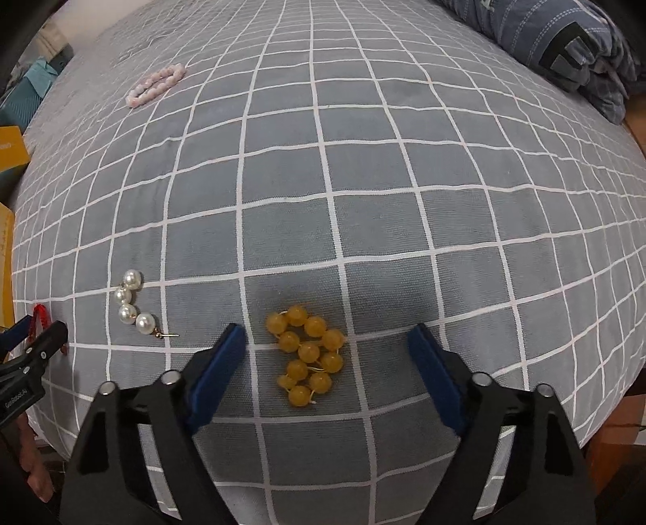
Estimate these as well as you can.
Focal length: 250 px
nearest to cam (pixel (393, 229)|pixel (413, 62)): Pixel (393, 229).
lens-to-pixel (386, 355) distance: 10.6 cm.
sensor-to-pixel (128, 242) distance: 11.9 cm.
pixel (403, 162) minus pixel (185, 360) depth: 3.2 cm.
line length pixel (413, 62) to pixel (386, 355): 24.9 cm.
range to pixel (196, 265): 11.7 cm.
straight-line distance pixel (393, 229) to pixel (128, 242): 16.0 cm.
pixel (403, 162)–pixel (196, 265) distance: 13.0 cm.
